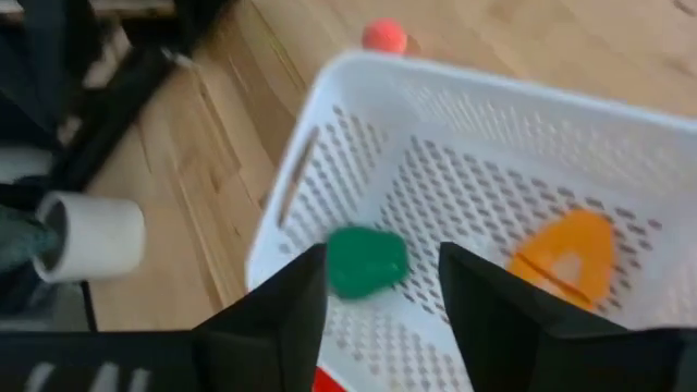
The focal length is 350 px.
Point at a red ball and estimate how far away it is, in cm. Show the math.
Position in the image: (386, 38)
Endpoints: (364, 32), (406, 37)
Size in pixels = √((406 - 364)² + (37 - 32)²) = 42 px
Actual size ≈ 3.1 cm
Depth = focal length · actual size / size in pixels = 350 · 3.1 / 42 = 25.8 cm
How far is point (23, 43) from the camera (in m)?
0.167
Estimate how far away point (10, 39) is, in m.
0.166
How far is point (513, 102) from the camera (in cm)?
14.9
